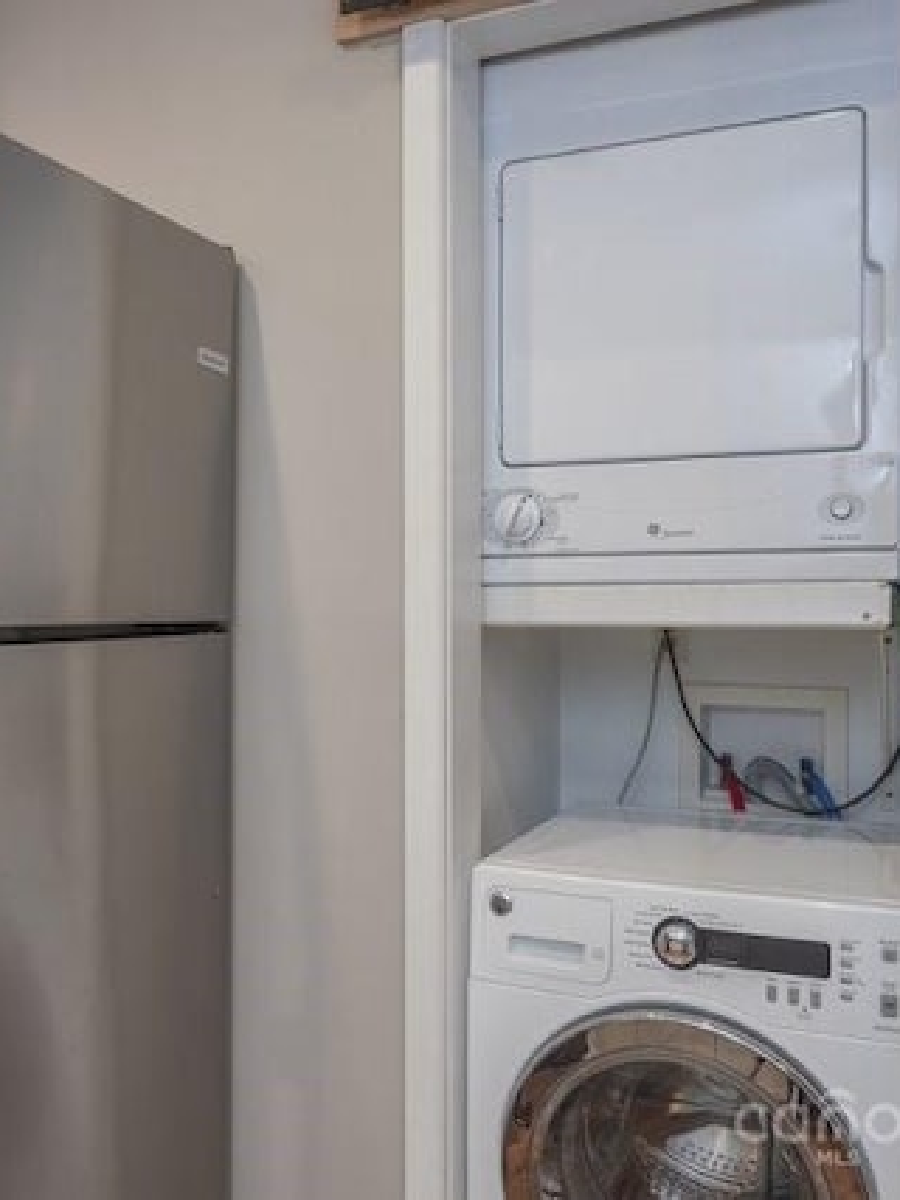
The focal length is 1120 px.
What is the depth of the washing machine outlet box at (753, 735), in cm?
198.7
